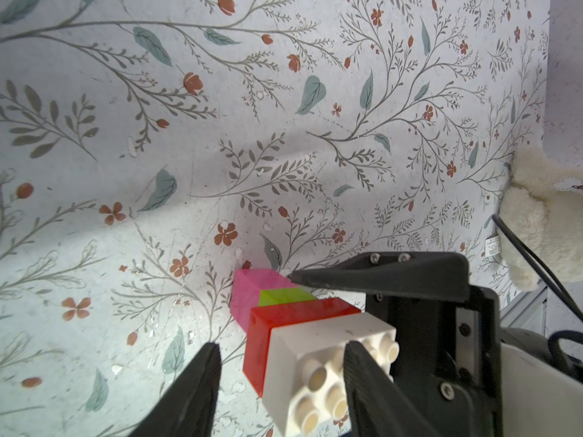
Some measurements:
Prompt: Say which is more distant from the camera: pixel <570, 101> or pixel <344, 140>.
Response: pixel <570, 101>

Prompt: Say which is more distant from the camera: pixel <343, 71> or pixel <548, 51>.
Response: pixel <548, 51>

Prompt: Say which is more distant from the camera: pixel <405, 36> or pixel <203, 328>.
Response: pixel <405, 36>

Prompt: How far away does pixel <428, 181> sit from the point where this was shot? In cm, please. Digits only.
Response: 28.2

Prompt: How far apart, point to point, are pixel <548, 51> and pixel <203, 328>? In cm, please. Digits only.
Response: 60.8

